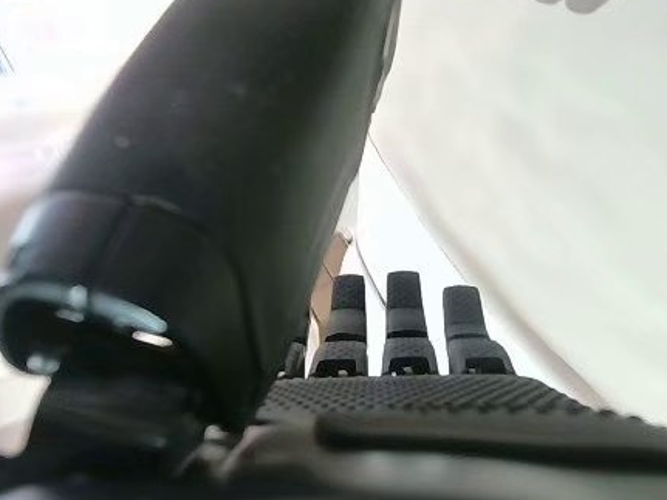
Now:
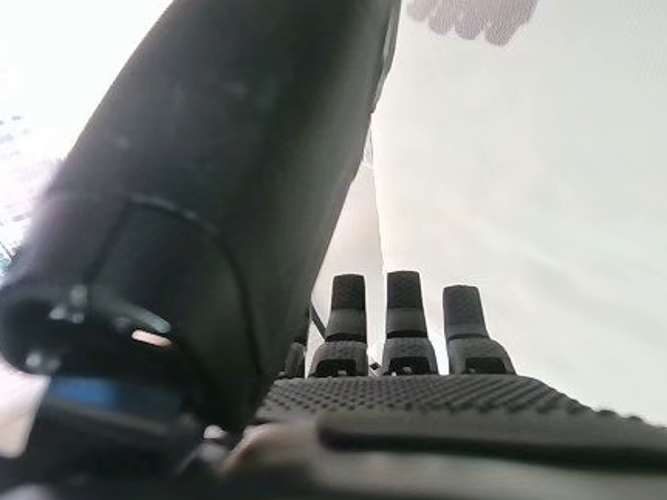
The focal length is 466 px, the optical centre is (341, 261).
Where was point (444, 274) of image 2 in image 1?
[433, 129]
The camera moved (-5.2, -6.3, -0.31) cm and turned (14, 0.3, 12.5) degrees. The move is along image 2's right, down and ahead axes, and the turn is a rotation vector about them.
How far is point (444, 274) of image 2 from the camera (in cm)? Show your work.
Same point in image 1: (433, 129)
Lens distortion: small
Without the rotation = (433, 129) rotated by (-14, -0.3, -12.5) degrees = (409, 230)
Parallax in y = 230 - 274 = -44 px
Pixels from centre = 230 - 261 = -31 px
Depth = (focal length * move down - pixels from centre * move ahead) / parallax = (466 * (-6.3) - (-31) * (-0.31)) / (-44) = (-2935.8 - 9.61) / (-44) = -2945.41 / (-44) = 66.9 cm
